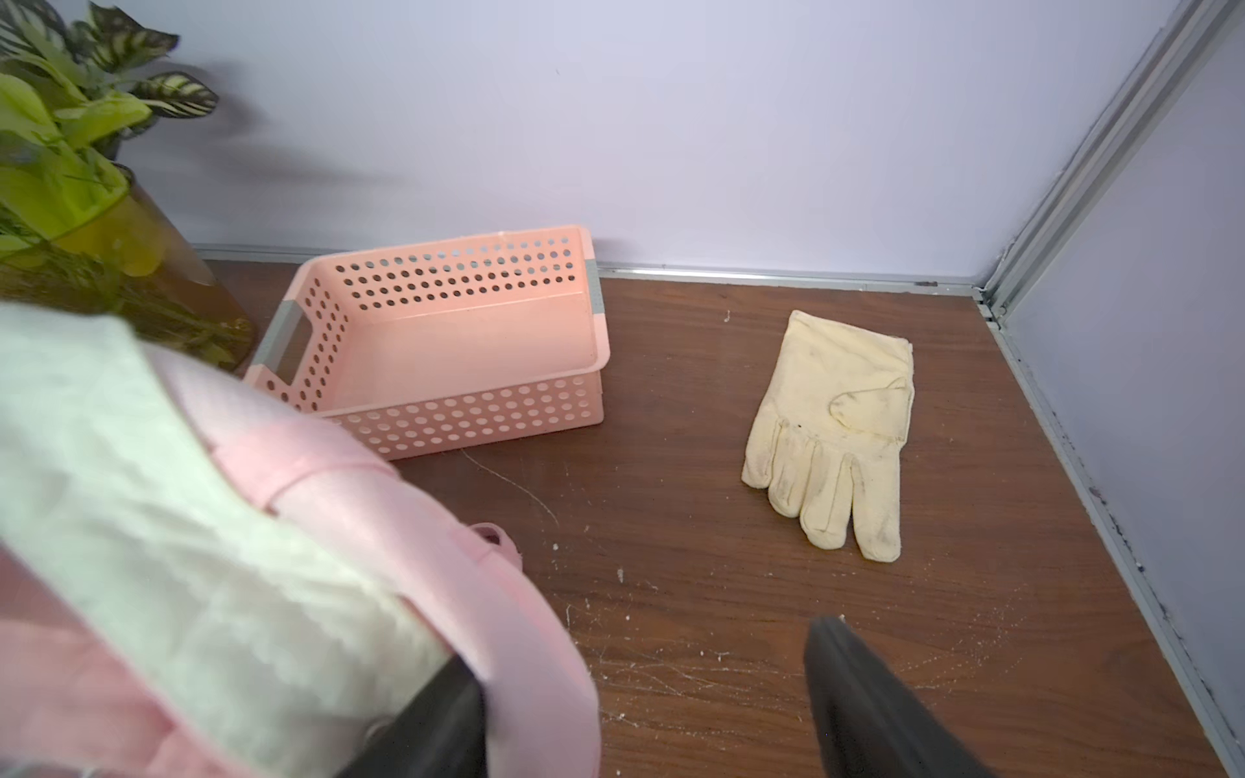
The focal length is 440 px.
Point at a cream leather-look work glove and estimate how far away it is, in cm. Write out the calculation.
Location: (836, 431)
Opposite edges: (755, 416), (900, 451)
Apparent size = √((900 − 755)² + (451 − 416)²) = 149 px
True size ≈ 13.6 cm
Depth = focal length × true size / apparent size = 440 × 13.6 / 149 = 40.2 cm
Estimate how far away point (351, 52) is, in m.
0.430
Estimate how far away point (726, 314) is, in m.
0.547
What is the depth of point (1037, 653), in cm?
31.4
